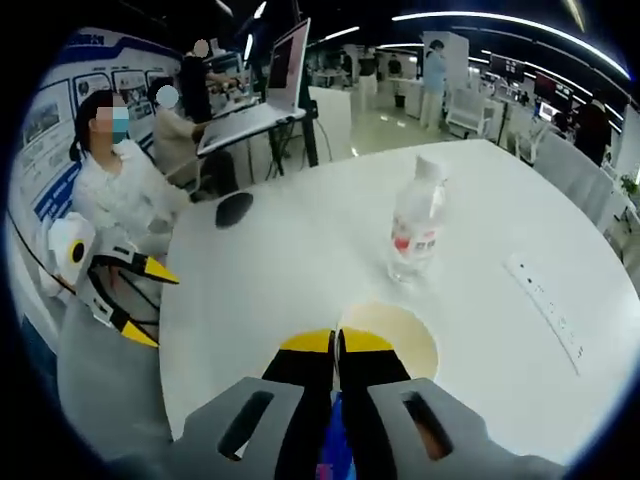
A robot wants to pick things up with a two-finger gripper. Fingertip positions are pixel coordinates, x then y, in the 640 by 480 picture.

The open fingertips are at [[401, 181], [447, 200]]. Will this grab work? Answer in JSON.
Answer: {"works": true}

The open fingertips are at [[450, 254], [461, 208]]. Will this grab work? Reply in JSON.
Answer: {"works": false, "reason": "misses"}

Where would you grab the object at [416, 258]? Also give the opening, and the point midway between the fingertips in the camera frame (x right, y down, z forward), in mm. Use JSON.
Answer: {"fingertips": [[399, 179], [453, 200]], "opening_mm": 57, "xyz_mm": [87, -41, 180]}

